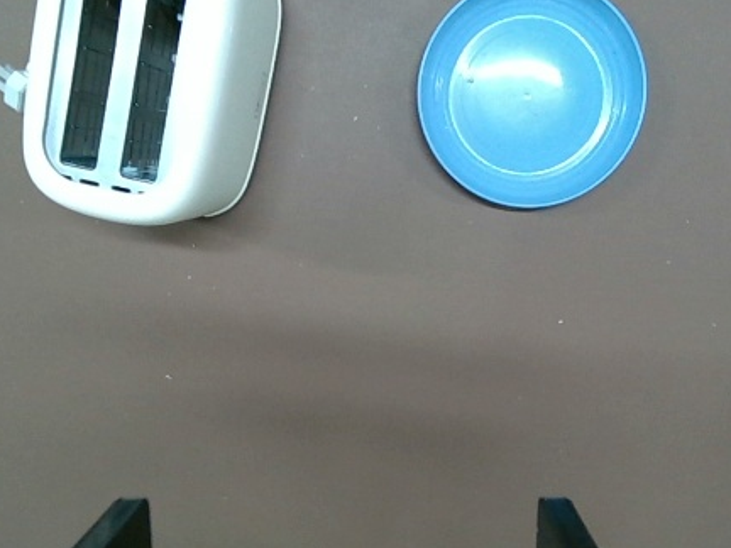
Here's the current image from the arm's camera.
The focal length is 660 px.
For the spot at (254,46) and the spot at (364,545), whose distance to the camera is larger? Use a full sentence. Of the pair the spot at (254,46) and the spot at (364,545), the one farther out is the spot at (364,545).
Find the depth of the spot at (439,166). In cm, please. No need to be exact. Use a full sentence. From the look of it, the spot at (439,166) is 60 cm from the camera.
What's the z-distance of the spot at (381,428) from the camera in cm? No need to be exact. Use a full sentence. From the look of it, the spot at (381,428) is 64 cm from the camera.
